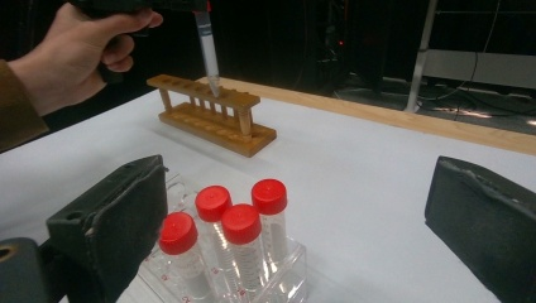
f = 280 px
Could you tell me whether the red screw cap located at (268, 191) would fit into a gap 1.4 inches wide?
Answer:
Yes
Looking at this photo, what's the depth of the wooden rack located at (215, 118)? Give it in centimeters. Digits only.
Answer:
49.7
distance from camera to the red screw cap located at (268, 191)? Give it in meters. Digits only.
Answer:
0.161
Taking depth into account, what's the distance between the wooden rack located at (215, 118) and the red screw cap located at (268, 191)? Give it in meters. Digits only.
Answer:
0.359
